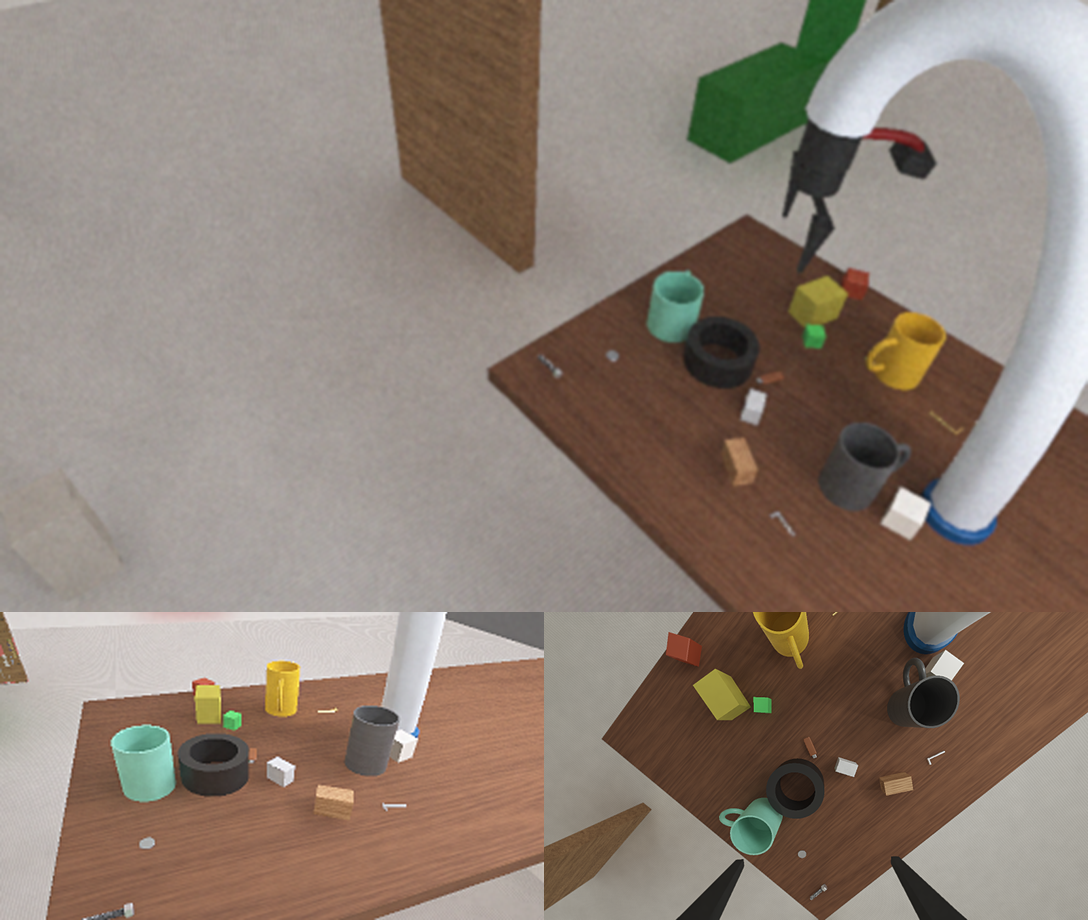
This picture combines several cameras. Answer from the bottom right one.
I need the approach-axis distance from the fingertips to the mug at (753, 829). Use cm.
27.7 cm.
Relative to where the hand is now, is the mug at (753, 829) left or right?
Left.
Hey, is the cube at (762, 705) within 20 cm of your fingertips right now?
No.
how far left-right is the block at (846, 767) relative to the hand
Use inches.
Right by 2.3 in.
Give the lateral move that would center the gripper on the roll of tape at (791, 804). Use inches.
Left by 2.0 in.
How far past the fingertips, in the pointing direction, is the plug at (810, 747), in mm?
277 mm.
